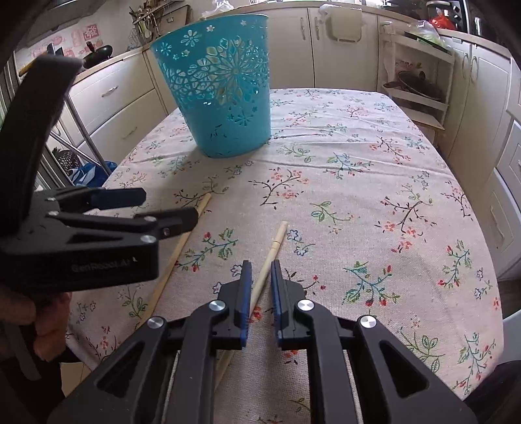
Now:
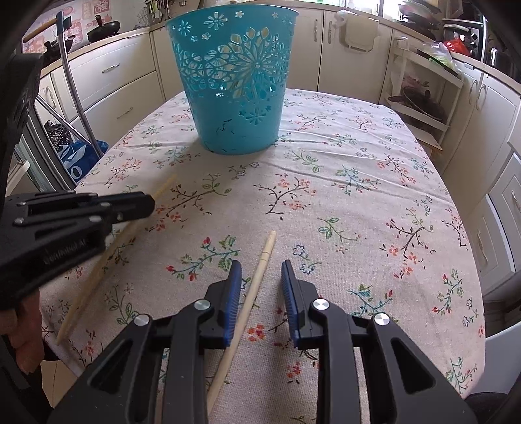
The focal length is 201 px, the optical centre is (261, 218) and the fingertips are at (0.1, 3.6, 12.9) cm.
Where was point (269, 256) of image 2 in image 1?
[264, 243]
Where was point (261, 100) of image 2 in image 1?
[246, 103]
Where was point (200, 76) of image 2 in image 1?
[187, 89]
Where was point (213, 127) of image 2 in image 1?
[206, 134]
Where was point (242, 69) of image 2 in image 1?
[223, 77]
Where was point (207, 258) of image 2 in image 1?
[208, 250]
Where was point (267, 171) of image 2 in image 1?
[261, 167]
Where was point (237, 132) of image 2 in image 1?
[229, 136]
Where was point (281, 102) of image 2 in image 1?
[268, 102]
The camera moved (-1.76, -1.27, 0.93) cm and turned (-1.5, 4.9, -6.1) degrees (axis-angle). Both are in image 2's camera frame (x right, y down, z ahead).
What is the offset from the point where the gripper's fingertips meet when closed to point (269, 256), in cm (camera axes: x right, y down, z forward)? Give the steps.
Same point in image 1: (264, 243)
Lens distortion: small
With the camera's turn undone = (264, 243) rotated by (1.5, -4.9, 6.1) degrees = (244, 237)
Shift in x = 244 - 269 = -25 px
Pixels from centre = 244 - 261 = -17 px
Depth = (focal length · move right - pixels from centre · move ahead) / shift = (201 · (-1.76) - (-17) · 0.93) / (-25) = (-353.76 - (-15.81)) / (-25) = -337.95 / (-25) = 13.5 cm
Right of the camera = (x - centre x) · depth / focal length = (269 - 261) · 13.5 / 201 = 0.5 cm
Down from the camera = (y - centre y) · depth / focal length = (256 - 218) · 13.5 / 201 = 2.6 cm
From the fingertips = (right, down, depth) - fingertips = (0.5, 2.6, 13.5) - (0.1, 3.6, 12.9) = (0.4, -1.0, 0.6) cm
Would closing now pinch that exact spot? maybe
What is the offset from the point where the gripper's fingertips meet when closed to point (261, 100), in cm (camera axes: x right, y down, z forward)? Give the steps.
Same point in image 1: (246, 103)
Lens distortion: large, but it has little effect on this depth
With the camera's turn undone = (246, 103) rotated by (1.5, -4.9, 6.1) degrees = (241, 93)
Shift in x = 241 - 261 = -20 px
Pixels from centre = 241 - 261 = -20 px
Depth = (focal length · move right - pixels from centre · move ahead) / shift = (201 · (-1.76) - (-20) · 0.93) / (-20) = (-353.76 - (-18.6)) / (-20) = -335.16 / (-20) = 16.8 cm
Right of the camera ≈ -0.1 cm
Down from the camera ≈ -11.2 cm
From the fingertips = (right, down, depth) - fingertips = (-0.1, -11.2, 16.8) - (0.1, 3.6, 12.9) = (-0.2, -14.8, 3.9) cm
Would closing now pinch that exact spot? no
